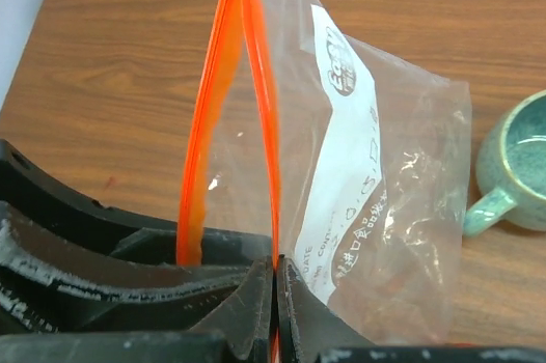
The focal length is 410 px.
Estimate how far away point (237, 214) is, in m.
0.443
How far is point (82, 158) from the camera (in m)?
0.524
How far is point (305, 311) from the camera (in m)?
0.092
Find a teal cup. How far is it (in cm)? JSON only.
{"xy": [539, 163], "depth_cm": 36.0}
